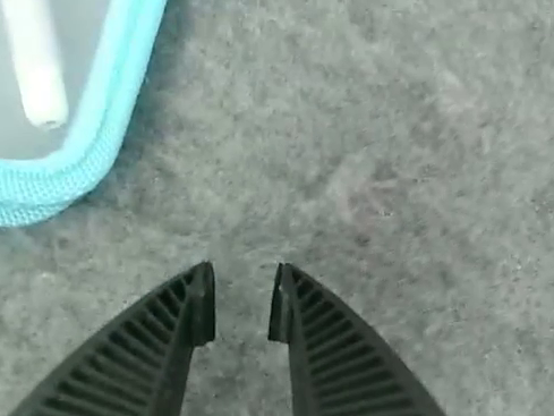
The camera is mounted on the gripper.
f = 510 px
**Question:** distance camera the spot at pixel [13, 2]
**Answer:** Around 14.8 cm.

**Question:** distance camera the spot at pixel [187, 57]
**Answer:** Around 16.4 cm.

**Question:** distance camera the spot at pixel [79, 111]
**Answer:** Around 13.7 cm.

**Question:** distance camera the spot at pixel [530, 279]
**Answer:** Around 17.8 cm.

**Question:** distance camera the spot at pixel [243, 347]
**Answer:** Around 14.8 cm.

**Question:** distance camera the spot at pixel [369, 86]
**Answer:** Around 17.9 cm.

**Question:** I'd like the distance from the camera to the spot at pixel [113, 186].
**Answer:** Around 14.9 cm.

